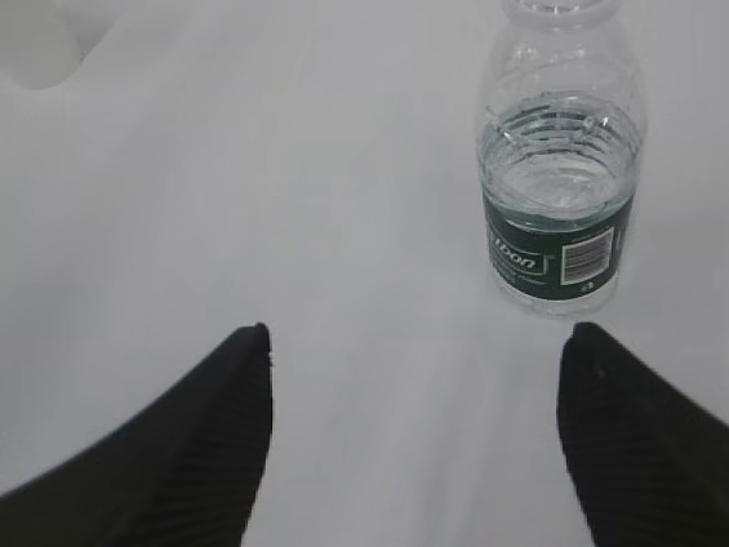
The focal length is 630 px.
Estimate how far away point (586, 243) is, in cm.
23.5
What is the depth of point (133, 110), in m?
0.42
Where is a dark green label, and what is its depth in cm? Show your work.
Position in the image: (551, 266)
Edges: (490, 248), (621, 250)
Apparent size = √((621 - 490)² + (250 - 248)²) = 131 px
Physical size ≈ 5.2 cm
Depth = focal length × physical size / apparent size = 630 × 5.2 / 131 = 25.0 cm
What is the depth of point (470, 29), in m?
0.42
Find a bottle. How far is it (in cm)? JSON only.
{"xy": [563, 124], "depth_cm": 20.5}
